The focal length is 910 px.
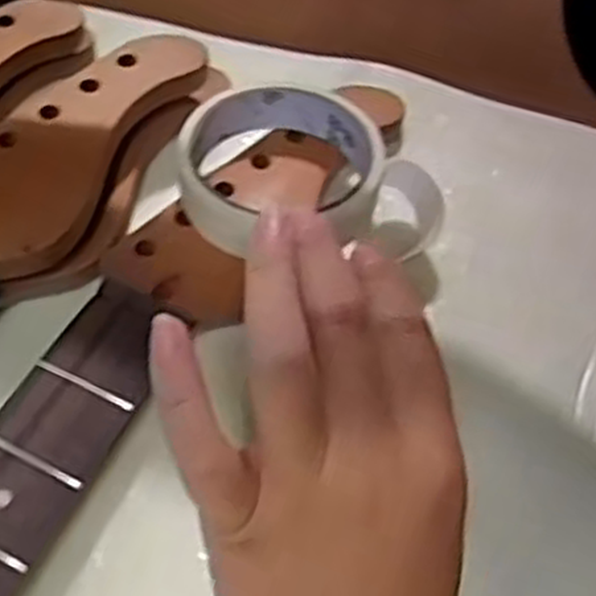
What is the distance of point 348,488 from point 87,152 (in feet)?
0.685

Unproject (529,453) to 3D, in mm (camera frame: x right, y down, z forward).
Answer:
(85, 58, 361)

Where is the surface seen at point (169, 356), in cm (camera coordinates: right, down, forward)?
(-3.3, 1.4, 22.8)

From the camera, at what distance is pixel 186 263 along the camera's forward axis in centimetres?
38.5

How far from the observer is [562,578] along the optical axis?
337mm

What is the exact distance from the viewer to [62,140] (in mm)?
383

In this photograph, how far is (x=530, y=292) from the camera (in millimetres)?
401

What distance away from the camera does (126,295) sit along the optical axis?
35.6 cm

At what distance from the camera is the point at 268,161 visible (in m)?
0.422

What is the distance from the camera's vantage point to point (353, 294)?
250 mm

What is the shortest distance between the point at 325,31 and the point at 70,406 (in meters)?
0.165

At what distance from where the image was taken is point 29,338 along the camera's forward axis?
371 millimetres

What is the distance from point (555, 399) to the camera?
378mm

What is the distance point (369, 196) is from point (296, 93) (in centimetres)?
7.0

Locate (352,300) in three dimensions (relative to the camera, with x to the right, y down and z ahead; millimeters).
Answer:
(14, 0, 248)
